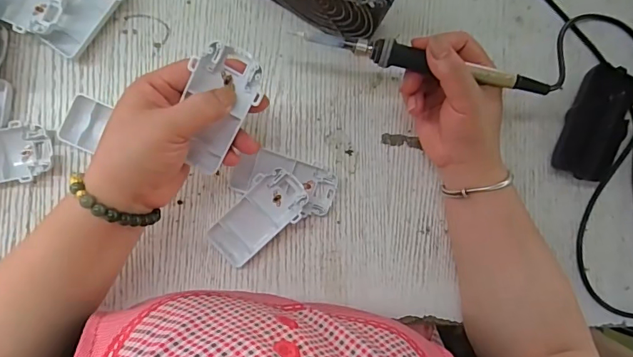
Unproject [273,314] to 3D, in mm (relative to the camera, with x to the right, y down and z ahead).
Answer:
(-30, 94, 302)

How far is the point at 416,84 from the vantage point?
35.5 centimetres

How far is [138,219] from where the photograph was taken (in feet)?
0.994

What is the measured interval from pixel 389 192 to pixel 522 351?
6.82 inches

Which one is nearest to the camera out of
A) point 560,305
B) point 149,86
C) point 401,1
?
point 149,86

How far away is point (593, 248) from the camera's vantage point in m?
0.430

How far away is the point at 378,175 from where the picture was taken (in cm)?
41.4

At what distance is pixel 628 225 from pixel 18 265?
0.526 m

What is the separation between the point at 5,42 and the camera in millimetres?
382

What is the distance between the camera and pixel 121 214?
0.952ft

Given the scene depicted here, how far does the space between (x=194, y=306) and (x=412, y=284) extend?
21.5 cm

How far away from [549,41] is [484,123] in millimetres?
141

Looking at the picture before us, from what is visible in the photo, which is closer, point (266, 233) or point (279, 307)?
point (279, 307)

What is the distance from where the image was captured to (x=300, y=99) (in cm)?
40.9

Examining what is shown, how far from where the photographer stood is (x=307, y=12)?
0.384m

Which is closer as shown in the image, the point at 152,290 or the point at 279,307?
the point at 279,307

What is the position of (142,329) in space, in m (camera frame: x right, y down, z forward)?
(-0.108, 0.093, 0.269)

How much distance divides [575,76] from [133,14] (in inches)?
16.43

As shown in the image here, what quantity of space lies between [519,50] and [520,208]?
0.514 feet

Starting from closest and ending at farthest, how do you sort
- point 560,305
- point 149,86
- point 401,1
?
point 149,86, point 560,305, point 401,1

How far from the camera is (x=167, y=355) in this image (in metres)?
0.243

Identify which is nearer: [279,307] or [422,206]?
[279,307]

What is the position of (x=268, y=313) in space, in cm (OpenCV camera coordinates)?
(-3.3, 9.4, 30.3)
